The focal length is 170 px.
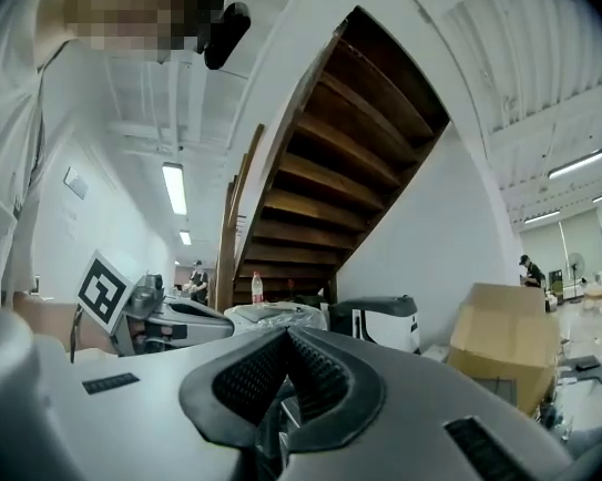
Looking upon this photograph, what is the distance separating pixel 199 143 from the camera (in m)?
1.09

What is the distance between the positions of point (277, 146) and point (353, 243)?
4.245 ft

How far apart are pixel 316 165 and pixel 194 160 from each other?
1389 millimetres

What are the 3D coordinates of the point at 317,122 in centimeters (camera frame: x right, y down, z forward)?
(10.8, -72.4, 90.1)

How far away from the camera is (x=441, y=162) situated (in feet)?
3.73

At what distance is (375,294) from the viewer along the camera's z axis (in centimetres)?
159.3

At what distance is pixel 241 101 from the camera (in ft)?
2.79

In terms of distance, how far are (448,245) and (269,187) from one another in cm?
143.4

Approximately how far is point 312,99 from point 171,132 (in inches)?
39.23

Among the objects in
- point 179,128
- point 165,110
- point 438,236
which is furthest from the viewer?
point 438,236

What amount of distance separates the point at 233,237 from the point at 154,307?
5.002ft

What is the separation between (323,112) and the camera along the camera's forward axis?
34.29 inches

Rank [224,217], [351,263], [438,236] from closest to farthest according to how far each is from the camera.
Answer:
[438,236]
[224,217]
[351,263]

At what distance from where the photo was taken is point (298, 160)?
1034mm

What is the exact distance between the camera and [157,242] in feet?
8.48

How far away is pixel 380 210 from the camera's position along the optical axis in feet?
5.04

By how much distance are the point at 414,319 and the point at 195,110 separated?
6.925ft

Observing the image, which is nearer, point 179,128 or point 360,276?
point 179,128

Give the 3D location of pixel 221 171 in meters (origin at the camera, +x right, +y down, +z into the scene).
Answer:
(-0.936, -0.823, 1.769)

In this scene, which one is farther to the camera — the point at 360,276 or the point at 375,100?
the point at 360,276

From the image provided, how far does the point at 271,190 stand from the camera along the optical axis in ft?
3.67

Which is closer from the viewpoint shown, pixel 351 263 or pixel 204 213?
pixel 351 263

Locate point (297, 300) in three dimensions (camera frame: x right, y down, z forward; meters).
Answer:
(-0.032, 0.631, 1.683)
